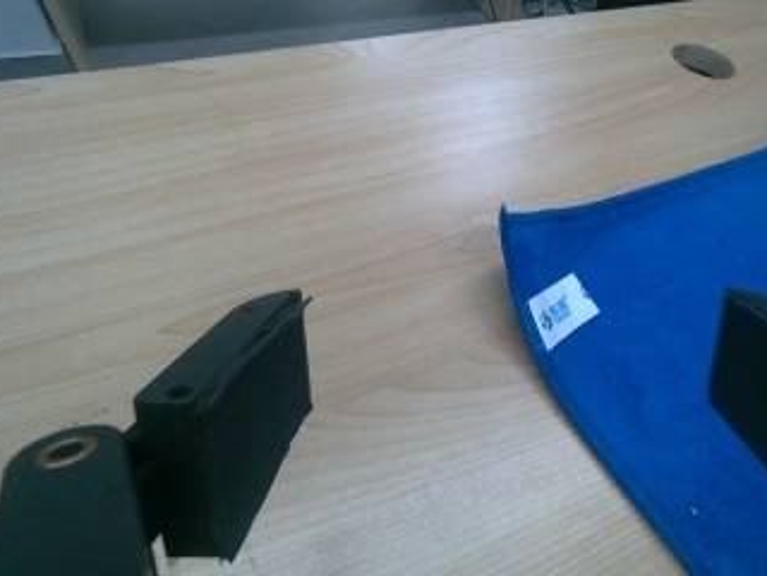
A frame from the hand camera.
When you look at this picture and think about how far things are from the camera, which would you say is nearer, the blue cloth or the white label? The white label
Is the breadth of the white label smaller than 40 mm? Yes
